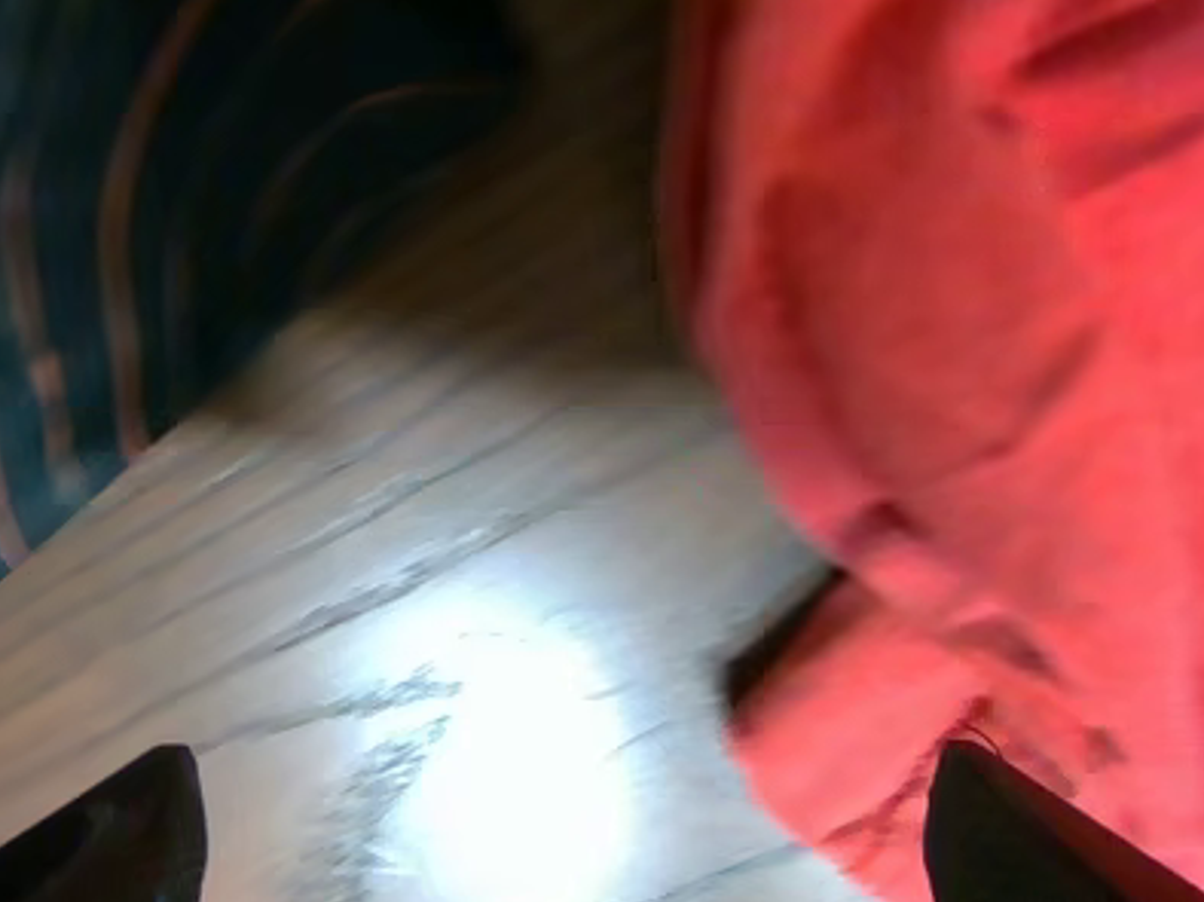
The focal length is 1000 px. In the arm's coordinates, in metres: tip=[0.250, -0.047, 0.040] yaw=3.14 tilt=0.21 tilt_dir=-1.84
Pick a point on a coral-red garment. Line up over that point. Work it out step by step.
Coral-red garment: pixel (1107, 188)
Where the gripper would land: (539, 612)
Offset right in the image ≈ 0.075 m
Offset up in the image ≈ 0.061 m
Image right, in the arm's axes = (cos(yaw), sin(yaw)) = (cos(3.14), sin(3.14)) = (-1.000, 0.002)
Image up, in the arm's axes = (-sin(yaw), cos(yaw)) = (-0.002, -1.000)
Move = offset right · image right + offset up · image up = 0.075 · (-1.000, 0.002) + 0.061 · (-0.002, -1.000) = (-0.075, -0.061) m
Goal = tip + move = (0.250, -0.047) + (-0.075, -0.061) = (0.175, -0.108) m
Distance to move = √((-0.075)² + (-0.061)²) = 0.097 m
Lined up before moving (within 0.02 m)? 0.097 ≥ 0.02, so no
